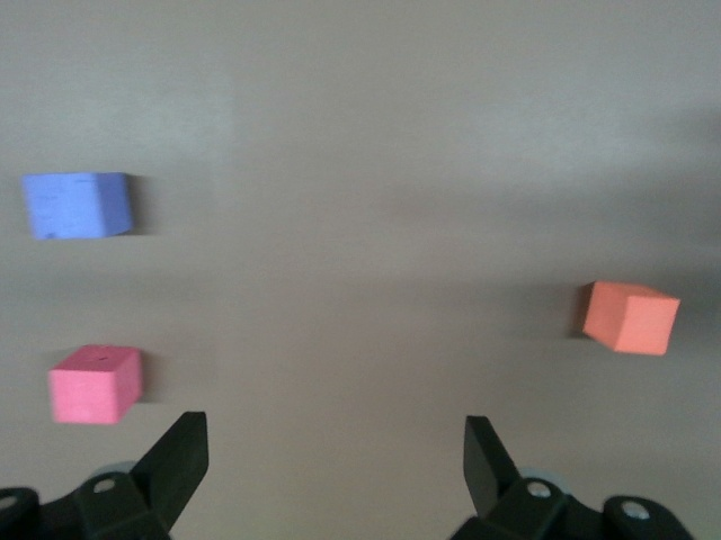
A scanner reads this picture one horizontal line at a time, beginning with the top line. Which of the orange block at column 629, row 317 or the blue-purple cube at column 71, row 205 does it reach first?
1. the blue-purple cube
2. the orange block
Answer: 1
Moving the center of a region of interest from the red-pink cube at column 96, row 383 over to the orange block at column 629, row 317, is the horizontal move to the left or right?
1. right
2. left
Answer: 1
If the camera were centred on the blue-purple cube at column 71, row 205 and should pan to centre the orange block at column 629, row 317, which pan direction would be an error, left or right?
1. right
2. left
Answer: 2
If I add a logo on one half, which half keeps it off the blue-purple cube at column 71, row 205, left or right?
1. right
2. left
Answer: 1
